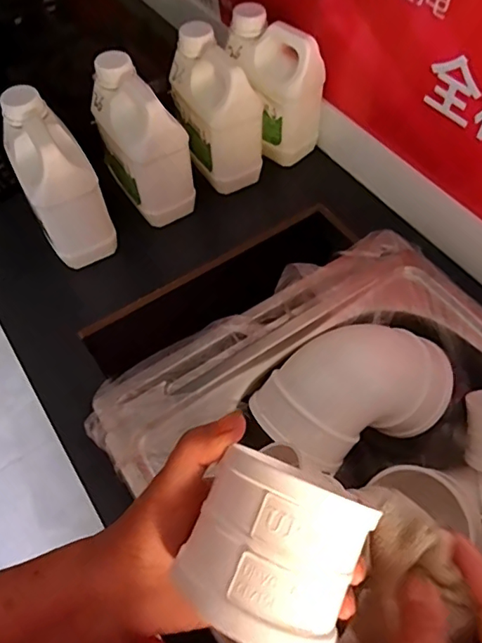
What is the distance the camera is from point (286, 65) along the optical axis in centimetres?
64.1

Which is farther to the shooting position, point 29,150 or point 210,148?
point 210,148

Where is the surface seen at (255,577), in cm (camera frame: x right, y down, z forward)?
(0.6, 10.7, 21.3)

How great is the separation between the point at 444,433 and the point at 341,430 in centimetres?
19.6

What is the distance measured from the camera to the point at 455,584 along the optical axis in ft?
0.902

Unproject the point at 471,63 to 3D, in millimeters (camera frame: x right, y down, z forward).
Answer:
(220, -247, 488)

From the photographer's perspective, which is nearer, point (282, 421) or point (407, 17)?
point (282, 421)

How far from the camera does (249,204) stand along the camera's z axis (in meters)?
0.772

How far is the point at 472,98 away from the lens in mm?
507

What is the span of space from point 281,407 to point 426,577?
26.2 centimetres

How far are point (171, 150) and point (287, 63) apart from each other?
18.6cm

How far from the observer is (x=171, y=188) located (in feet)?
2.149

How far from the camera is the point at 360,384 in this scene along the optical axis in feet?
1.713

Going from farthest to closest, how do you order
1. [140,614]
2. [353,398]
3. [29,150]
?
[29,150]
[353,398]
[140,614]

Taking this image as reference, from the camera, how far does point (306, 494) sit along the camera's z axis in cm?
21.8

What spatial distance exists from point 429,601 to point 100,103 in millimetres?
614

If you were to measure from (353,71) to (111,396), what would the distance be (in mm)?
530

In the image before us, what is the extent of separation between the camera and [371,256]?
61.6 cm

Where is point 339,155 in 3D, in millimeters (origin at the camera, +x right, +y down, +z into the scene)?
(140, -236, 726)

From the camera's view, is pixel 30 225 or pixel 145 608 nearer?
pixel 145 608

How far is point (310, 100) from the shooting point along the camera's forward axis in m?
0.660

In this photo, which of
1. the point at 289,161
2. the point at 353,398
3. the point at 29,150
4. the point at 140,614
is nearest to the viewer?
the point at 140,614

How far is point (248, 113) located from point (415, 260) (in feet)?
0.884
